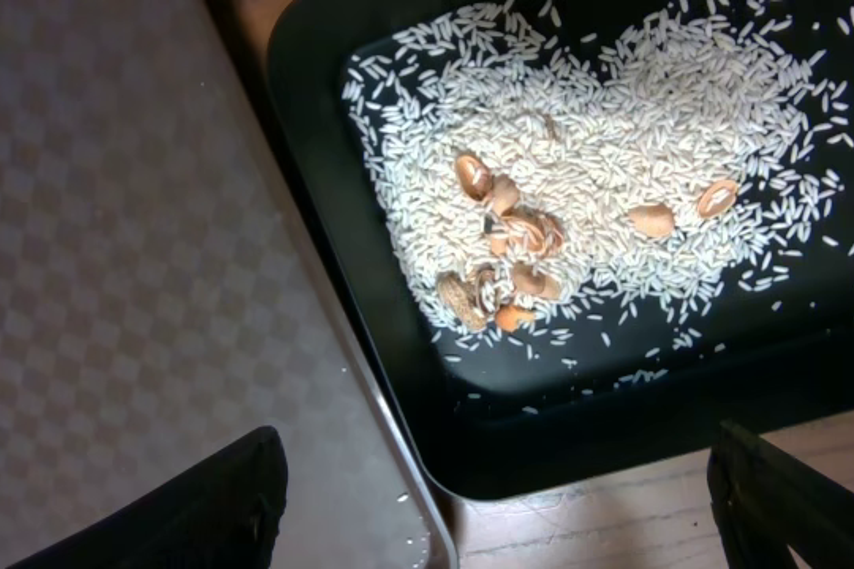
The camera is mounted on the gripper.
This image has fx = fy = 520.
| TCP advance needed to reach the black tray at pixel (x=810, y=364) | 10.4cm |
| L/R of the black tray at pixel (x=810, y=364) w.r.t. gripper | right |
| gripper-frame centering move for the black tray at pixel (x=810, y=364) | 13.1cm right, 4.5cm down |
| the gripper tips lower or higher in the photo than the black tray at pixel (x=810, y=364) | lower |
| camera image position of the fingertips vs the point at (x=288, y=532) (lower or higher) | higher |
